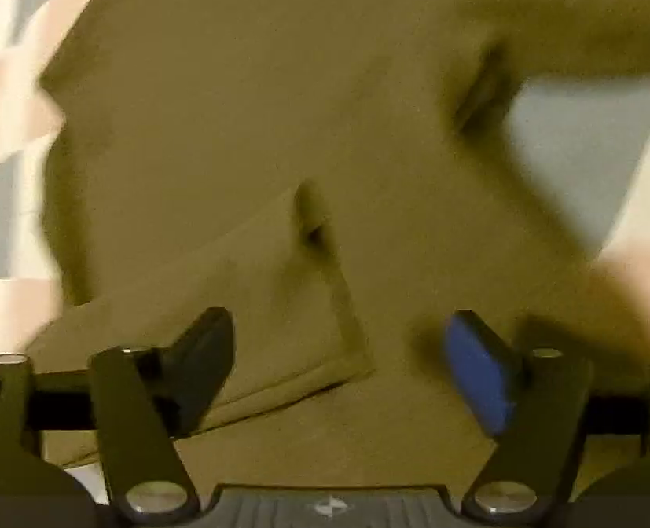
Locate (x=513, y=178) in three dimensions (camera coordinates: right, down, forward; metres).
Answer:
(0.060, -0.026, 0.178)

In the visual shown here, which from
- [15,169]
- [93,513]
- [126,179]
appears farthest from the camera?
[15,169]

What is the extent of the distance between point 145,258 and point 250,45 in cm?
14.1

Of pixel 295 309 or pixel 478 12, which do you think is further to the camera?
pixel 295 309

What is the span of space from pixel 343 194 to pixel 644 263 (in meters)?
0.112

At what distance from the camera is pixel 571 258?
167 mm

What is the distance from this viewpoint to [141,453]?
2.70 inches

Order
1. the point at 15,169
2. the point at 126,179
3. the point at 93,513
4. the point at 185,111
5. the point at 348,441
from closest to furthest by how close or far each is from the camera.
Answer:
the point at 93,513 < the point at 348,441 < the point at 185,111 < the point at 126,179 < the point at 15,169

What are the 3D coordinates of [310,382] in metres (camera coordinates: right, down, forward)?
(-0.006, 0.044, 0.218)

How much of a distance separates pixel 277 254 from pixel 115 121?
194 millimetres

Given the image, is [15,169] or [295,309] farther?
[15,169]

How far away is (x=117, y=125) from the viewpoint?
35.1cm

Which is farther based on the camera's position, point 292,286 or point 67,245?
point 67,245

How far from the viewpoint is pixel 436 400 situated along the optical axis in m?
0.186

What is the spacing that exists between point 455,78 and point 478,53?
11 millimetres

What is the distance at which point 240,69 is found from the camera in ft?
0.874

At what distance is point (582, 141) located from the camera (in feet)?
0.539

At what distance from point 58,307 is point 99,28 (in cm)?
23.1

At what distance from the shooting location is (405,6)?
0.192 meters

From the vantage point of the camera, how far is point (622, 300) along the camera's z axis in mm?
160

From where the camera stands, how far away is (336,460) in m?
0.212

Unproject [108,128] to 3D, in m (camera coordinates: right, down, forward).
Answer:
(-0.141, -0.086, 0.359)

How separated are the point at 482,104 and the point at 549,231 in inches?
1.82
